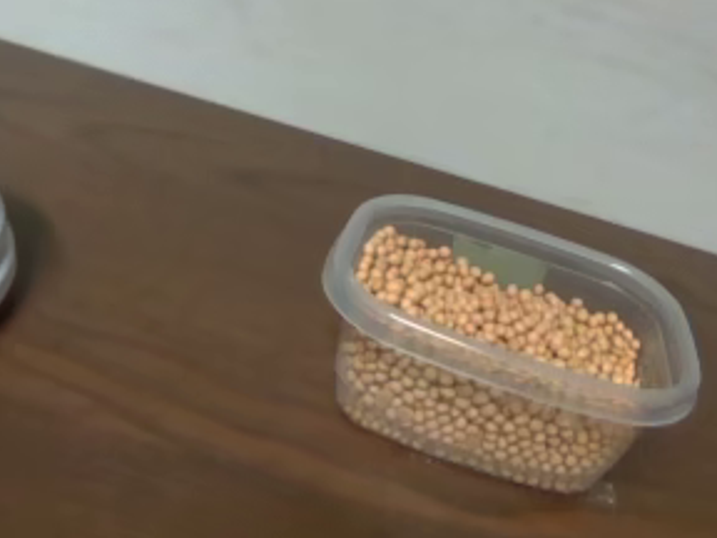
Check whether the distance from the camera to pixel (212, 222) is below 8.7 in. No.
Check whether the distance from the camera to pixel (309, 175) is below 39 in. Yes.
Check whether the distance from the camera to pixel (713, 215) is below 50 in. Yes.
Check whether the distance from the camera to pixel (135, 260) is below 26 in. Yes.
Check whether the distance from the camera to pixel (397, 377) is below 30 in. Yes.
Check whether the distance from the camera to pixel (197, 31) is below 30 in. Yes.
